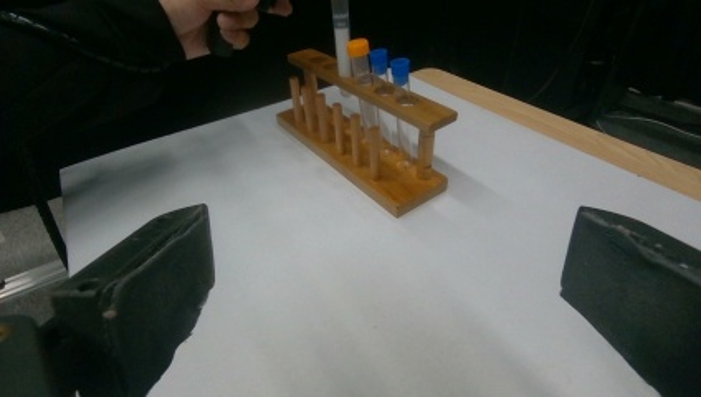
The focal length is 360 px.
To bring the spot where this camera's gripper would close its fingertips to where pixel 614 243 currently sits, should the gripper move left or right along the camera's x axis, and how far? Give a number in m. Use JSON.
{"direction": "right", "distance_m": 0.045}

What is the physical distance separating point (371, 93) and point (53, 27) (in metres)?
0.27

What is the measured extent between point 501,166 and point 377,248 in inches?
7.15

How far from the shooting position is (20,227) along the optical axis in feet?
4.28

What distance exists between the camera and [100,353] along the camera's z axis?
56mm

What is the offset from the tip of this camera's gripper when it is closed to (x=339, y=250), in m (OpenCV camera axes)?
(-0.017, 0.036, 0.194)

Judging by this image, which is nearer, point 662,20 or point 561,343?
point 561,343

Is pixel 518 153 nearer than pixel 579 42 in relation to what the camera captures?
Yes

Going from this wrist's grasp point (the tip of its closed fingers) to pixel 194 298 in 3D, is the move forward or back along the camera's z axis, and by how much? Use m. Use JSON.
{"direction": "back", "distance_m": 0.034}

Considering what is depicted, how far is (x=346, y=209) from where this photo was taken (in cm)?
34.7

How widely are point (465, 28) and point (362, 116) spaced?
1305 mm

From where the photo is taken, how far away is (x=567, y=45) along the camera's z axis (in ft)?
4.18

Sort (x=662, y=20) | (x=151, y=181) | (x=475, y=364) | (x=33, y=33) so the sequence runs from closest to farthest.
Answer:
(x=475, y=364), (x=33, y=33), (x=151, y=181), (x=662, y=20)

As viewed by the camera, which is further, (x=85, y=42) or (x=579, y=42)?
(x=579, y=42)

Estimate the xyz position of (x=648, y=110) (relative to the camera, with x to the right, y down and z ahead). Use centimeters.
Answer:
(142.0, -42.2, 168.5)

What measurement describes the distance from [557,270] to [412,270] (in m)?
0.11

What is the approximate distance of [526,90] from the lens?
1.44 m

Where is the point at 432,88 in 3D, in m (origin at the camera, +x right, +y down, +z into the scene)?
(0.128, -0.170, 0.550)

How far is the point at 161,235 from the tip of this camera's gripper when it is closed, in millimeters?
62

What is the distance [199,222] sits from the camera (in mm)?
80

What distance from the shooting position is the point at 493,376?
0.22 m

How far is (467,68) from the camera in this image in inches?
59.93

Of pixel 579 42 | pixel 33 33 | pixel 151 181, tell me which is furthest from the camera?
pixel 579 42

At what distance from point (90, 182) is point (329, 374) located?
0.35 metres

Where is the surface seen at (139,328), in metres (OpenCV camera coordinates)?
(-0.036, 0.022, 0.061)

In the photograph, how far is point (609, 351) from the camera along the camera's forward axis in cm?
22.9

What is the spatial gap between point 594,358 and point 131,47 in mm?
440
